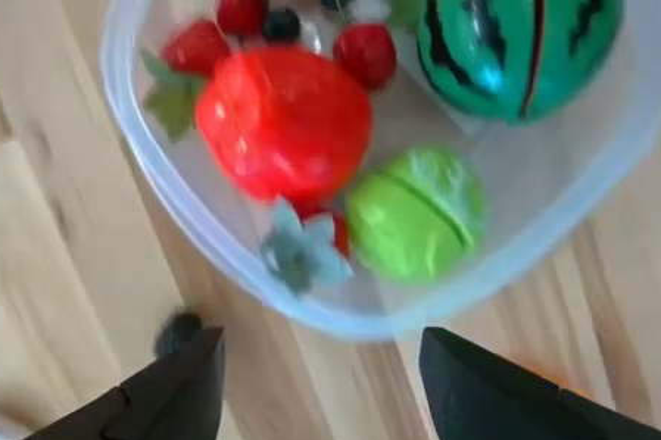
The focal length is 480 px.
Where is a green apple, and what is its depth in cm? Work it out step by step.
Location: (417, 218)
Opposite edges: (354, 254), (479, 182)
Size in the image = √((479 − 354)² + (254 − 182)²) = 144 px
Real size ≈ 5.3 cm
Distance = focal length × real size / size in the image = 480 × 5.3 / 144 = 17.7 cm
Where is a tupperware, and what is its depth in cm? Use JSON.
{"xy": [395, 300], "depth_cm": 22.3}
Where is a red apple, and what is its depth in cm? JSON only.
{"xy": [289, 121], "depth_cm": 15.4}
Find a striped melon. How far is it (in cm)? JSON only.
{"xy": [518, 55], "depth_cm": 14.8}
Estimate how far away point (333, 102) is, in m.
0.159
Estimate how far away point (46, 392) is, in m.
0.242
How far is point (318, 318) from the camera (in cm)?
22.7
